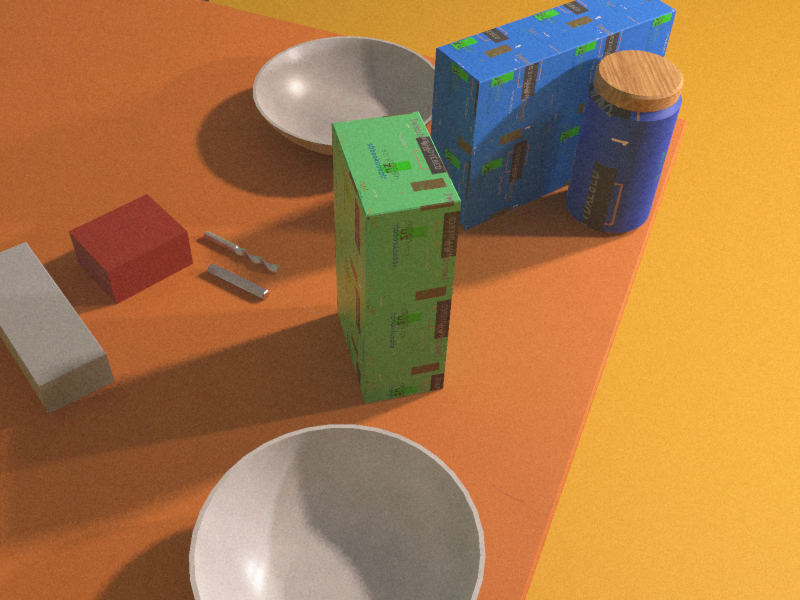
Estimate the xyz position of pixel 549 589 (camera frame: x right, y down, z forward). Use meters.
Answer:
(0.216, 0.419, 1.363)

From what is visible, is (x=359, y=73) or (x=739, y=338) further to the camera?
(x=739, y=338)

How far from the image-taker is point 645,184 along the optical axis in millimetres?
782

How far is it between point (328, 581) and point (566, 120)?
435mm

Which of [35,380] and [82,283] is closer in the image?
[35,380]

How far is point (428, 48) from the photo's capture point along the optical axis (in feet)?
7.71

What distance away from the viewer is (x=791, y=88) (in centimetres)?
227.0

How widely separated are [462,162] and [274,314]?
7.81 inches

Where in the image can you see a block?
(47, 333)

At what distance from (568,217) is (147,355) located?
380 mm

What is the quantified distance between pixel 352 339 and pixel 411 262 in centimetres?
12.1

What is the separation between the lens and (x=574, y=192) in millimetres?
815

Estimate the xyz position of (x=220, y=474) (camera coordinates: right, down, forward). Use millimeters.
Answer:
(-123, 119, 644)

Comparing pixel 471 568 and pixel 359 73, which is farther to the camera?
pixel 359 73

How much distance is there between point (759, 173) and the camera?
2041mm

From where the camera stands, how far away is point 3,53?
3.256ft

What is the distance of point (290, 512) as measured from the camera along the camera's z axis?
61.0 centimetres

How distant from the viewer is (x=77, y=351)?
67.4 centimetres
